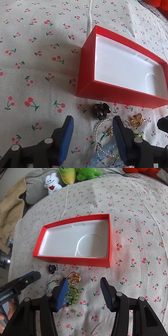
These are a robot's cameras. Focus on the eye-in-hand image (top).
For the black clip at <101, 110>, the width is 23 mm.
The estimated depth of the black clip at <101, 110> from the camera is 151 mm.
